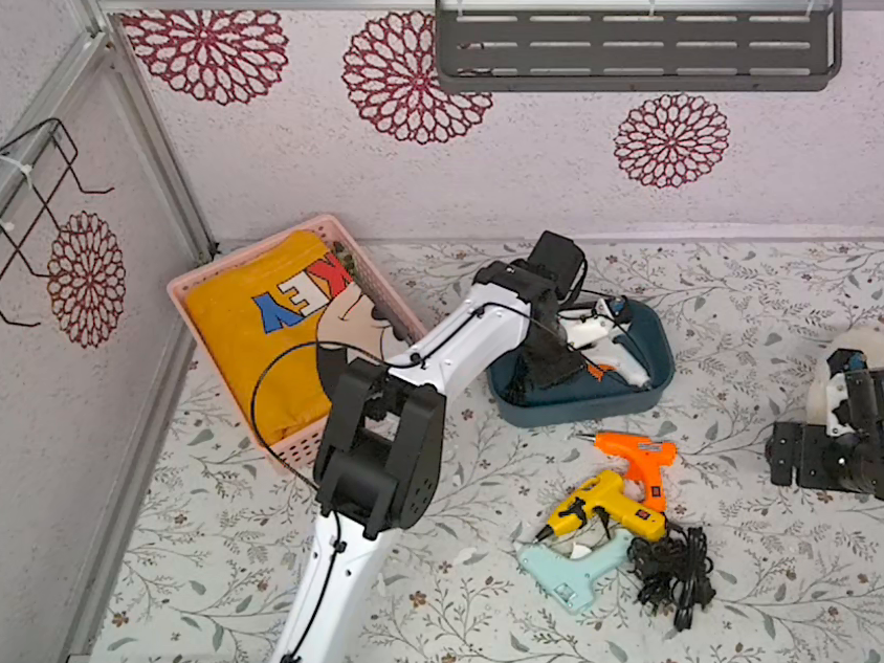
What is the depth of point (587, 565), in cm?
89.0
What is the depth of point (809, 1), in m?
0.946
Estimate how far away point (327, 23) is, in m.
0.996
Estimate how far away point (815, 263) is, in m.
1.226
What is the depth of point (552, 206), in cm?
124.2
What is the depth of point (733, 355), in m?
1.107
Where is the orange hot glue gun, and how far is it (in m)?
(645, 458), 0.979 m
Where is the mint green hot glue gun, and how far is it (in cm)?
(570, 579), 87.8 cm
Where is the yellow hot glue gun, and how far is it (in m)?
(603, 494), 0.940 m
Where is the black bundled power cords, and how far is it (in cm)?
(673, 572), 87.4 cm
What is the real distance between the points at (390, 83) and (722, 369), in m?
0.606
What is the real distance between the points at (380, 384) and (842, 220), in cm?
89.7
